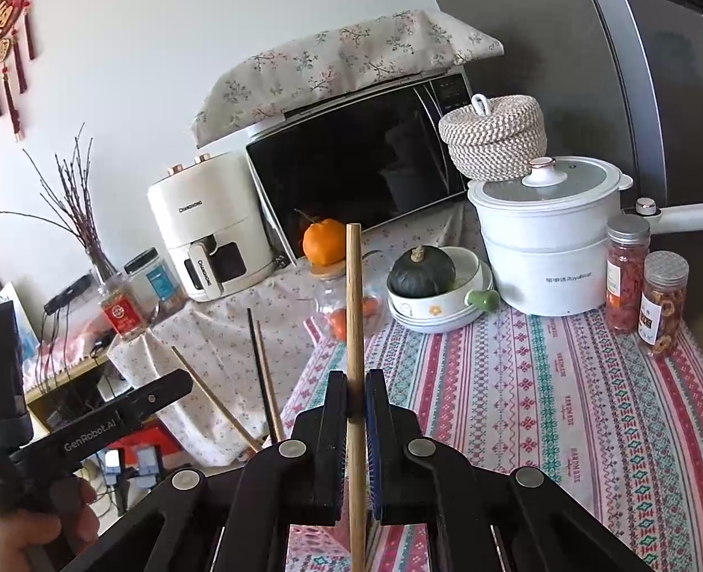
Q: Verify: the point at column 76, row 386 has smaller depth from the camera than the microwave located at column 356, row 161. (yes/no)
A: no
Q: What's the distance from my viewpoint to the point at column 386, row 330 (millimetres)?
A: It's about 562 millimetres away.
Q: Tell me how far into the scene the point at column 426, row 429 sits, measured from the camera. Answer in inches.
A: Depth: 14.6 inches.
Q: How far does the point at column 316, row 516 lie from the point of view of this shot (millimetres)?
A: Estimated at 64 millimetres.
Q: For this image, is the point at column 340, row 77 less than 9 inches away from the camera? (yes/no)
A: no
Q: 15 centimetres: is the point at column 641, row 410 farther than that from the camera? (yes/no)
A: yes
